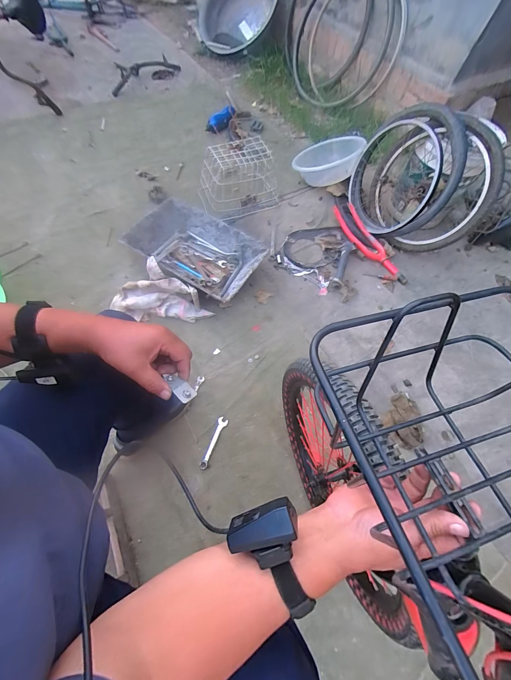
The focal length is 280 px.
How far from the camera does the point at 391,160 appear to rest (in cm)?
112.8

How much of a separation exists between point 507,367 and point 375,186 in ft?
2.846

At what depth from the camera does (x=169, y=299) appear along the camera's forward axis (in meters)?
0.999

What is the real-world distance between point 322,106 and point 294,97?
0.657 ft

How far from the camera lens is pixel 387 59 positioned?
1380 mm

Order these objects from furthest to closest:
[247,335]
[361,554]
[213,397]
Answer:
[247,335], [213,397], [361,554]

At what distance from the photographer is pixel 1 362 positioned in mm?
354

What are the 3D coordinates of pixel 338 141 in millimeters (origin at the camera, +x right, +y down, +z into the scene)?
(399, -962, 1369)

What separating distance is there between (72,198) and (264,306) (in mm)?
1010

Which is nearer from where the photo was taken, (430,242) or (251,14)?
(430,242)

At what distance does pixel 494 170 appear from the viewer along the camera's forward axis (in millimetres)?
945

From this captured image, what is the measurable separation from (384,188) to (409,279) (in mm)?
418

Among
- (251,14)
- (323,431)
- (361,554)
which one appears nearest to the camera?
(361,554)

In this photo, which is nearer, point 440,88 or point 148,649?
point 148,649

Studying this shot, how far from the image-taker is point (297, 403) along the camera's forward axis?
75.1cm

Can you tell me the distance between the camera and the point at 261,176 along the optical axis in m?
1.263

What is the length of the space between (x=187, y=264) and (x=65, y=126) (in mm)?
1131

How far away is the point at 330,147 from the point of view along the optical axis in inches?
54.13

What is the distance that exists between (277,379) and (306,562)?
0.678 meters

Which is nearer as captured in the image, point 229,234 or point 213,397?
point 213,397

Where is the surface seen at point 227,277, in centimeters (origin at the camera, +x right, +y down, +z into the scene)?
(-10.8, -24.1, 109.2)

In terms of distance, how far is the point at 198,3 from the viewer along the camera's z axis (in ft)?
5.849

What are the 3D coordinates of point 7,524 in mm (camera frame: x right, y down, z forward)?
(-194, 144, 220)
